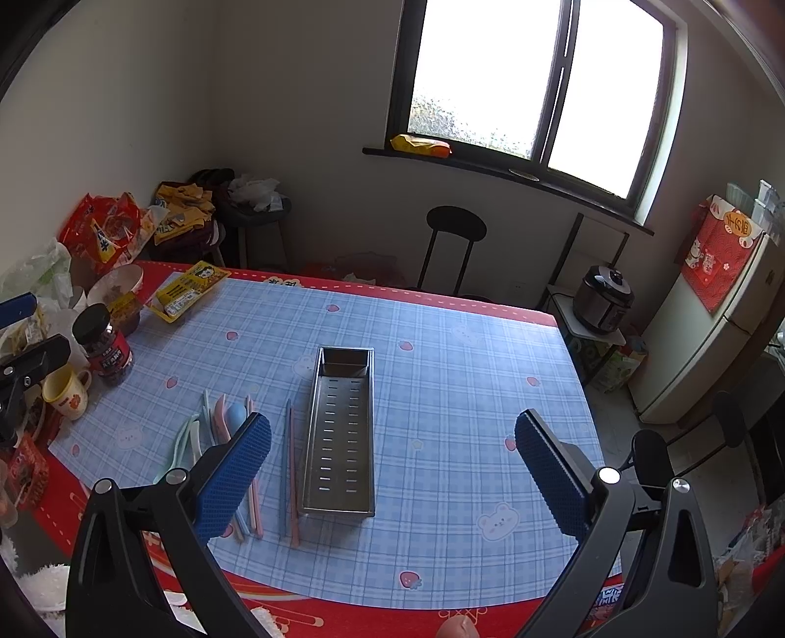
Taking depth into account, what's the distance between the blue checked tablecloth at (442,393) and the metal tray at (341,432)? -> 0.188m.
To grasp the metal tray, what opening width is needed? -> 0.097m.
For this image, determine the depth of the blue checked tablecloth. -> 0.514m.
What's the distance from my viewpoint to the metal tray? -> 0.437m.
